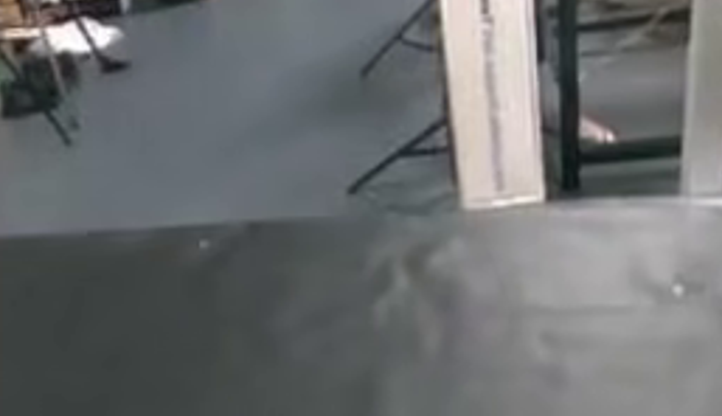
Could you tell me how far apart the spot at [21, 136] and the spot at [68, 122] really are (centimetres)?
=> 20.0 cm
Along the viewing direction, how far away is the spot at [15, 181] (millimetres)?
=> 3106 mm
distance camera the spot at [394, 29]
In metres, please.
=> 3.991 m
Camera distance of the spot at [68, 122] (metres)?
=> 3.588 m
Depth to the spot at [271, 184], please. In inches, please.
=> 109.1 in
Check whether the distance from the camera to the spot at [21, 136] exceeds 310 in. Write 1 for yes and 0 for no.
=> 0
